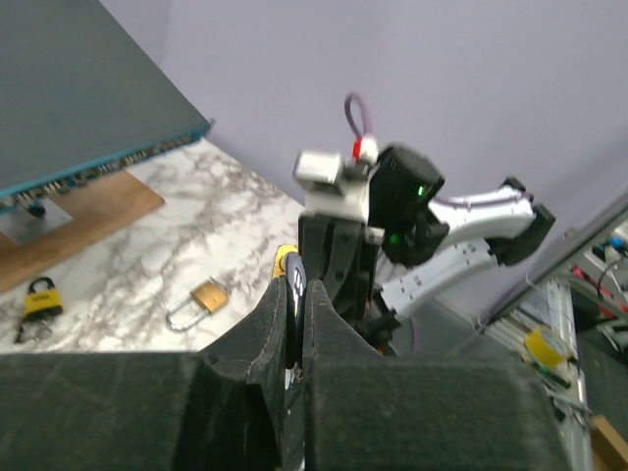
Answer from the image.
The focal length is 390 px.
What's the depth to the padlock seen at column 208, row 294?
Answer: 70.7 cm
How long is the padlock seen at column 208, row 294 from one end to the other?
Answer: 11.3 cm
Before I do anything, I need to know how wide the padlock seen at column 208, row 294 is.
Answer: 5.0 cm
